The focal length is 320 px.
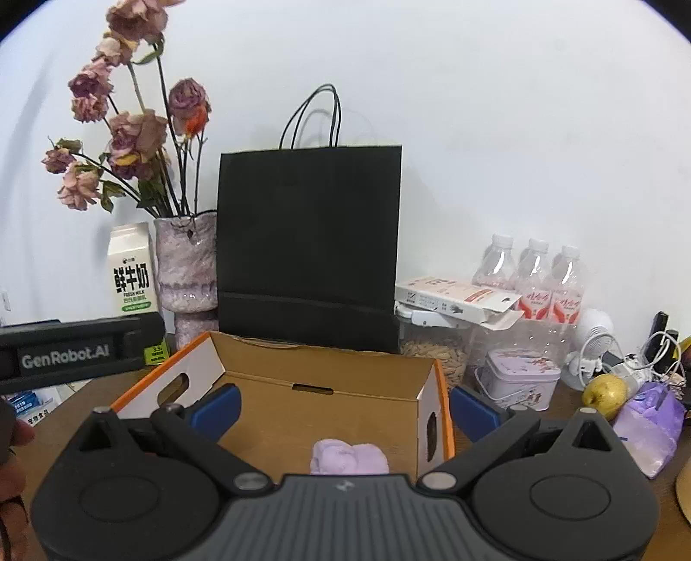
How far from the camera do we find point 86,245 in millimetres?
601

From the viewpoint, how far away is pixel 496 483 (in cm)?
5.1

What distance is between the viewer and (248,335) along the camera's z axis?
0.451 metres

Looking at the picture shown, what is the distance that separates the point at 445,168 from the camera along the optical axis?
0.430 metres

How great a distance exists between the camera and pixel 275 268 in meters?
0.413

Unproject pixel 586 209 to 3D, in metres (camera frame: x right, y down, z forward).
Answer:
(0.395, -0.167, 0.397)

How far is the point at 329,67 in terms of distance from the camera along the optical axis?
401mm

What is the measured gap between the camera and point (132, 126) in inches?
10.89

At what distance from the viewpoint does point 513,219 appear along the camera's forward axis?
17.07 inches

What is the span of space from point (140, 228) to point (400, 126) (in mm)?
434

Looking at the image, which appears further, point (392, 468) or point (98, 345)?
point (392, 468)

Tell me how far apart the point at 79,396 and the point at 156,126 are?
408mm

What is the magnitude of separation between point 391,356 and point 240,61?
0.551 meters

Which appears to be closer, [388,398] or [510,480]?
[510,480]

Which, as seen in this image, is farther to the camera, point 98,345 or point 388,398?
point 388,398

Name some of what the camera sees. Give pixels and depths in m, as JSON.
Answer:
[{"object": "cardboard box", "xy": [319, 367], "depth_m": 0.425}]

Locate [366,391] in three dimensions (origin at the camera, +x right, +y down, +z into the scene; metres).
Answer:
(0.027, 0.109, 0.425)

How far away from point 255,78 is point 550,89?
0.492 metres
